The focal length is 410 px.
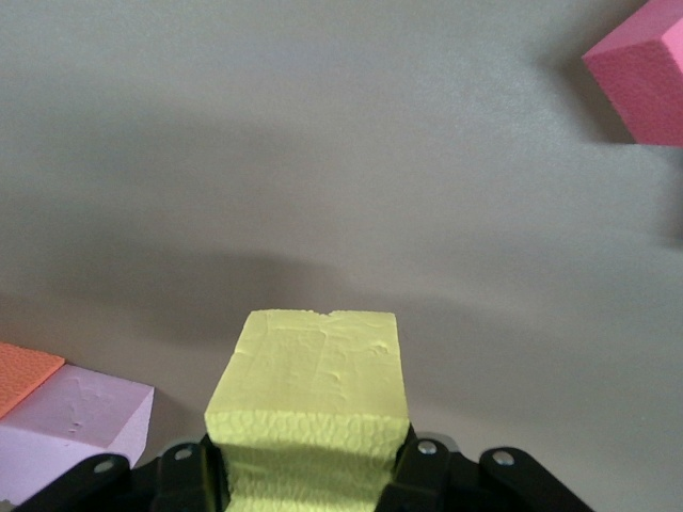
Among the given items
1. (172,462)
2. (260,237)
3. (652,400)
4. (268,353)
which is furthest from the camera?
(652,400)

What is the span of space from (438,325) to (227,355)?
141mm

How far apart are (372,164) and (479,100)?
0.07m

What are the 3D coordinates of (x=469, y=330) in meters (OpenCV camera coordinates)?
(0.081, 0.047, 0.269)

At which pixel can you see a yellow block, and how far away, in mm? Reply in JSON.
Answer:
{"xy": [316, 405], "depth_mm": 113}

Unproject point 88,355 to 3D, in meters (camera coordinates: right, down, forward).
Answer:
(-0.175, 0.067, 0.279)

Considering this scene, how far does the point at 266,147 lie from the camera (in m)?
0.23

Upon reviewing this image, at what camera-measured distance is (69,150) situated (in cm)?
23.5

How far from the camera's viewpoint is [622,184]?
0.24 m

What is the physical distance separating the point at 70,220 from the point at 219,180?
9.7 centimetres

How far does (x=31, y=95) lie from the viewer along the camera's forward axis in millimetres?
227

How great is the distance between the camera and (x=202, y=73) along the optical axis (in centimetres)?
22.0

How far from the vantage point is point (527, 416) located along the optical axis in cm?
29.0

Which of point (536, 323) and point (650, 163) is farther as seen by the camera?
point (536, 323)

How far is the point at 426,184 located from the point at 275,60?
106 millimetres

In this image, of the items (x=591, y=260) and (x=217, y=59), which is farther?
(x=591, y=260)

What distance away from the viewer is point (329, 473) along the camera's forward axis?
4.52 inches

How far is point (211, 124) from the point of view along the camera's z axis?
228 millimetres
